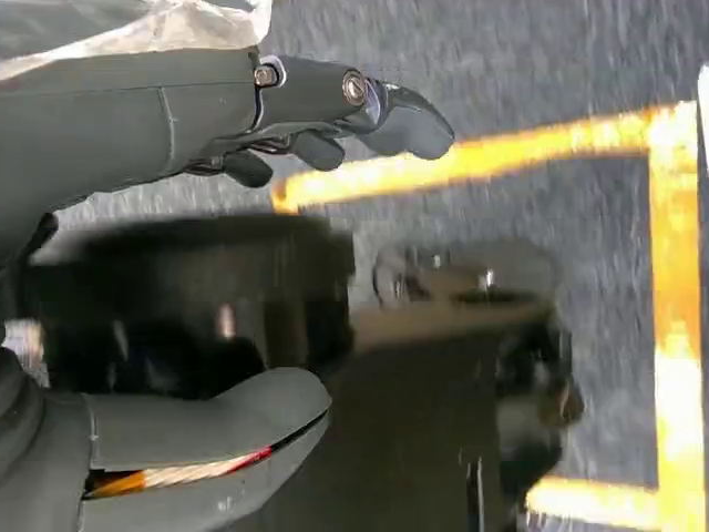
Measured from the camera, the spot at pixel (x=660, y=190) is 0.681 metres away.
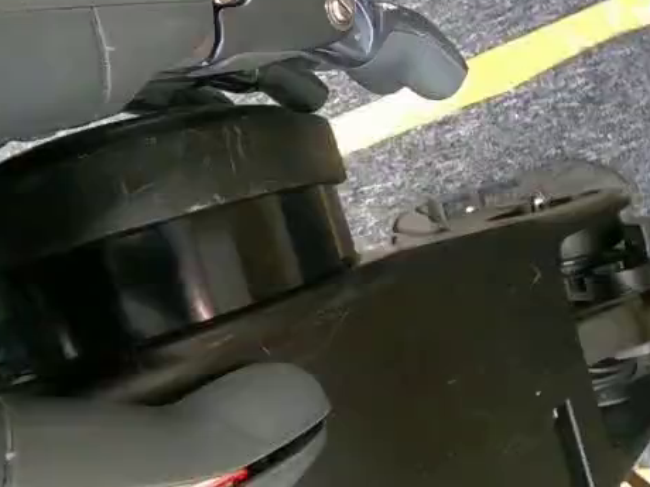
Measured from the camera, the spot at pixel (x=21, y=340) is 0.136 metres away.
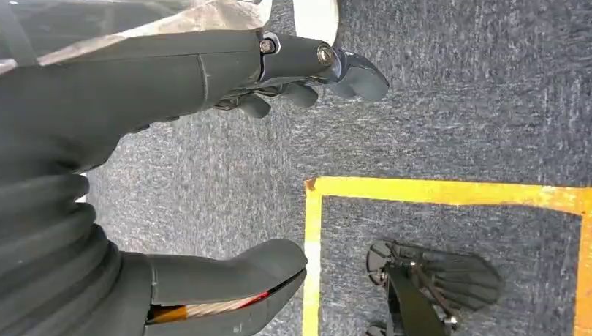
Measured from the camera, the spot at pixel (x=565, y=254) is 0.587 metres away.
